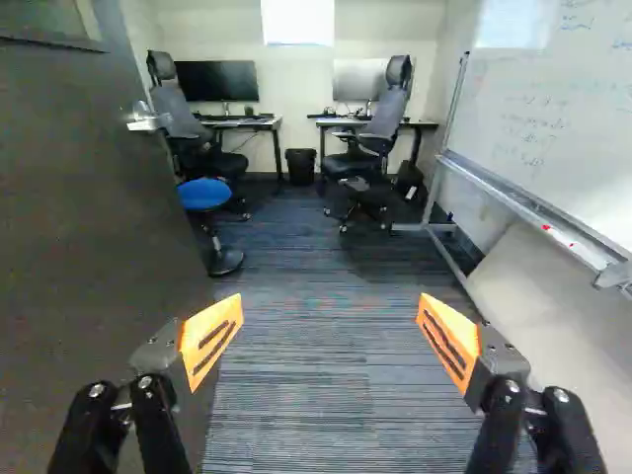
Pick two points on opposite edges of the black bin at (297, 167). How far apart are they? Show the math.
Actual size: about 31.5 cm
Edges: (288, 167), (314, 167)
Size in the image = 314 - 288 = 26 px
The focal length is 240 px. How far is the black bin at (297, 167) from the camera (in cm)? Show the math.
Distance from the camera = focal length * actual size / size in the image = 240 * 31.5 / 26 = 290.8 cm
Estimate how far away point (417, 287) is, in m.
1.486
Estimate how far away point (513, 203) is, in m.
0.946
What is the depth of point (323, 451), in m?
0.830
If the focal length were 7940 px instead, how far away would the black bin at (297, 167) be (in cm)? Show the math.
Distance from the camera = focal length * actual size / size in the image = 7940 * 31.5 / 26 = 9619.6 cm
